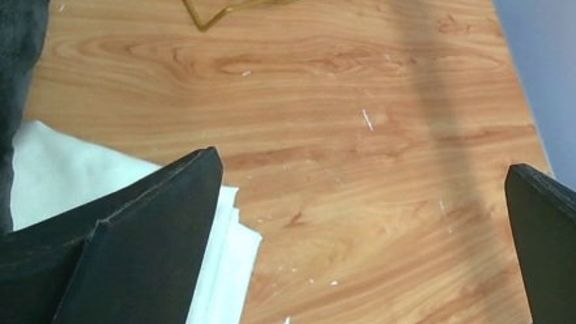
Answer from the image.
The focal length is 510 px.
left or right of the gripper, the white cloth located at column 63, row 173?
left
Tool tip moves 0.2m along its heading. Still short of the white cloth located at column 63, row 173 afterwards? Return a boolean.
false
